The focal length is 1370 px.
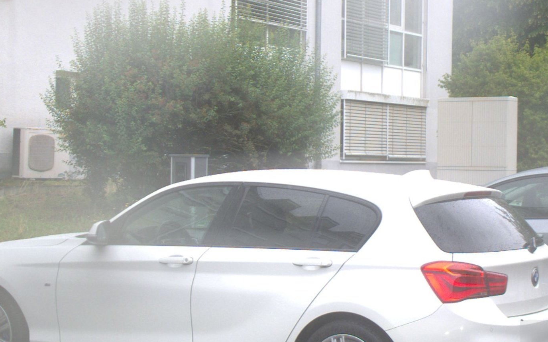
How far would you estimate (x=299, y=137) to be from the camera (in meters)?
16.2

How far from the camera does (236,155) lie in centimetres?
1611

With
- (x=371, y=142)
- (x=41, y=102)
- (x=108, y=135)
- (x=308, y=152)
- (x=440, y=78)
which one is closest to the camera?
(x=108, y=135)

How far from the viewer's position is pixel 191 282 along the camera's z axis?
806cm

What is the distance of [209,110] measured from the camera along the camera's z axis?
1581 cm

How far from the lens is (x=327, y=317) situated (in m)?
7.53

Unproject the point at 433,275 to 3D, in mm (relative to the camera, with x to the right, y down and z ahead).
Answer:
(862, 564, 7396)

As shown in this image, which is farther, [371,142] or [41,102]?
[371,142]

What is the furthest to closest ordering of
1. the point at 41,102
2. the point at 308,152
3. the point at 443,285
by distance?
1. the point at 41,102
2. the point at 308,152
3. the point at 443,285

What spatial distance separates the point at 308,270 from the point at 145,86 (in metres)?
8.01

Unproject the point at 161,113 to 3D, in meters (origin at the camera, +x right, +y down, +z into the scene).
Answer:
(-1.25, -0.63, 15.18)

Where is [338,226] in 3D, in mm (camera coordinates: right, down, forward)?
(356, 304, 7547)

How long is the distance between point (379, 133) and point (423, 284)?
2216cm

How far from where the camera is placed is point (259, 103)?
51.5 feet

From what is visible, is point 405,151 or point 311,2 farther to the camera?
point 405,151

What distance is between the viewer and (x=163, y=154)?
15463 millimetres

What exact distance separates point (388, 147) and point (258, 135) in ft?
46.4

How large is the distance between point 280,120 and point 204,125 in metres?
0.95

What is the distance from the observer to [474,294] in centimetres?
730

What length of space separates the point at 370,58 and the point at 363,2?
1.28 m

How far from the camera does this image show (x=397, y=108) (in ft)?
98.9

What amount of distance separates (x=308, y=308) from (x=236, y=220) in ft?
2.21
